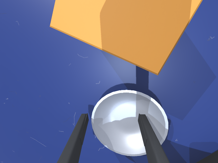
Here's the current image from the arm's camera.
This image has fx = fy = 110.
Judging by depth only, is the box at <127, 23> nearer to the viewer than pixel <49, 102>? yes
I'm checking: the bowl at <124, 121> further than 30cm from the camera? no
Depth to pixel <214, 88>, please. Maybe 12.1cm.
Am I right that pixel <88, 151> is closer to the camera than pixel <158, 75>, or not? no
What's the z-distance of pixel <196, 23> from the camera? I'd say 10.9cm.
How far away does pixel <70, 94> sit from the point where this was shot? Roughly 16.1cm from the viewpoint.
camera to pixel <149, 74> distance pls 13.1cm from the camera.
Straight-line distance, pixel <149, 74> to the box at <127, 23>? It's about 9.2cm.
